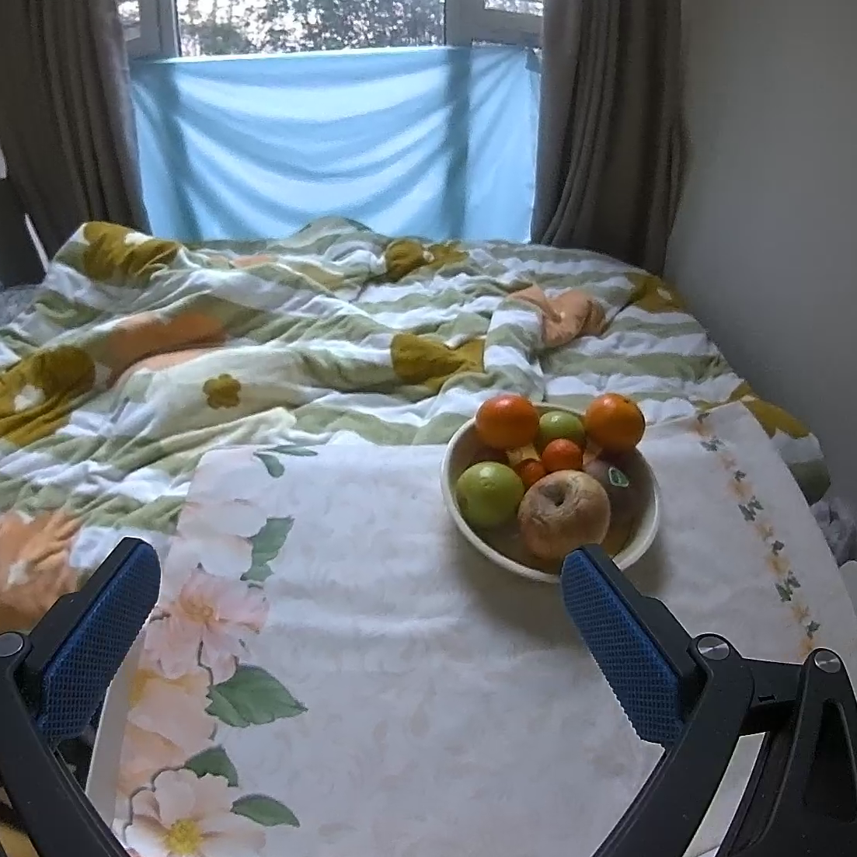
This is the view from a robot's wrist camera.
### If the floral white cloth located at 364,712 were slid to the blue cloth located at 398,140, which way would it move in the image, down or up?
Up.

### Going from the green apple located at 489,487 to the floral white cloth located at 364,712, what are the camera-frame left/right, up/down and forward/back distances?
Left 96 mm; down 142 mm; back 82 mm.

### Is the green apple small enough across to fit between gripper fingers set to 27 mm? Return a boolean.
False

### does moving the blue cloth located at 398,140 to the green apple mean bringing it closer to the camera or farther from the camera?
Closer.

